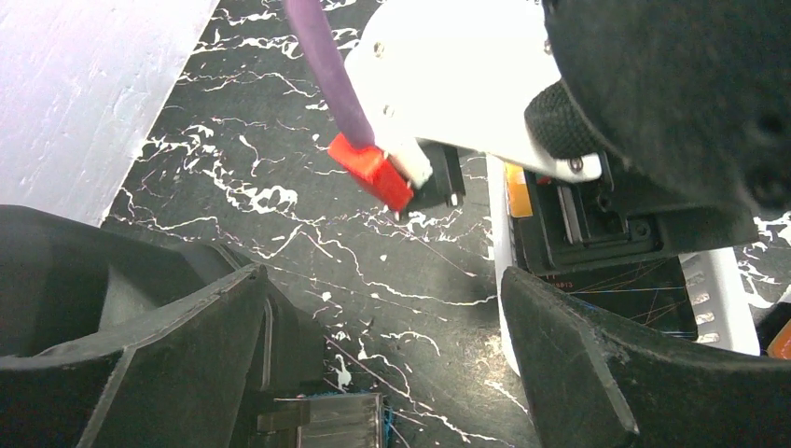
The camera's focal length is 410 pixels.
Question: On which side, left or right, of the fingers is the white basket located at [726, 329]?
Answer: right

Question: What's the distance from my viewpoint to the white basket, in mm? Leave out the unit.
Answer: 178

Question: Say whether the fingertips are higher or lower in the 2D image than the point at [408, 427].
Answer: higher

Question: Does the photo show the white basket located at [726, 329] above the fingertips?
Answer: no

